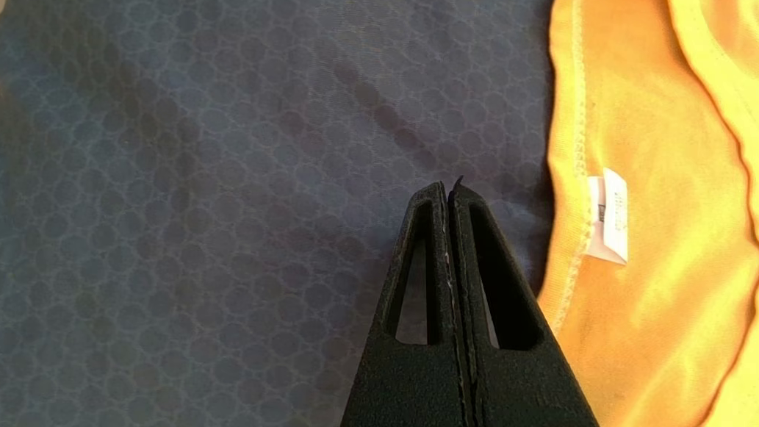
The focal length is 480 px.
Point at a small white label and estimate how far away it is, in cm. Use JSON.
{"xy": [607, 248], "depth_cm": 13.6}
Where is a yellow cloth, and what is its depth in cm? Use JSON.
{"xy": [712, 35], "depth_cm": 15.2}
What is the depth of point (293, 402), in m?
0.128
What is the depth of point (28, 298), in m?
0.123
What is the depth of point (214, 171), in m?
0.128
